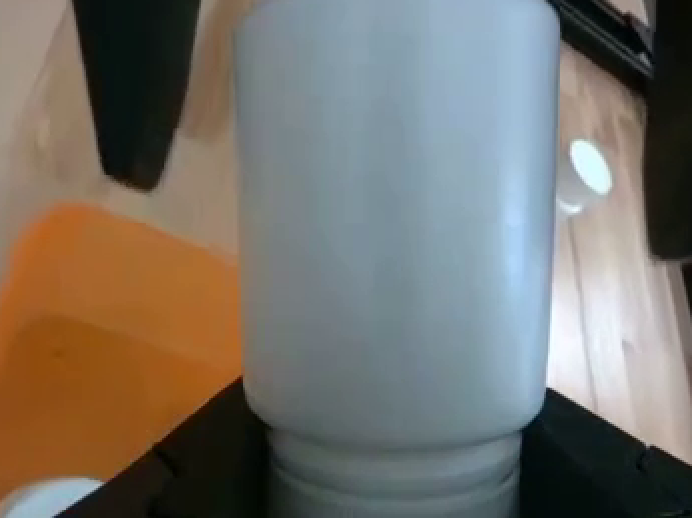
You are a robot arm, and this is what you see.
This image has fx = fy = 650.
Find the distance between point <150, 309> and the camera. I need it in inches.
Maybe 10.5 in.
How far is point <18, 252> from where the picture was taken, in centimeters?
Maybe 23.4 cm.
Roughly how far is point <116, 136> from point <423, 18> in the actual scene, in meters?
The distance is about 0.038 m.
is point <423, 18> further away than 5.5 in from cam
Nope.
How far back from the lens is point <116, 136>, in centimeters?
It's roughly 7.8 cm from the lens.
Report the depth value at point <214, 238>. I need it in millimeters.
Maybe 302 mm.
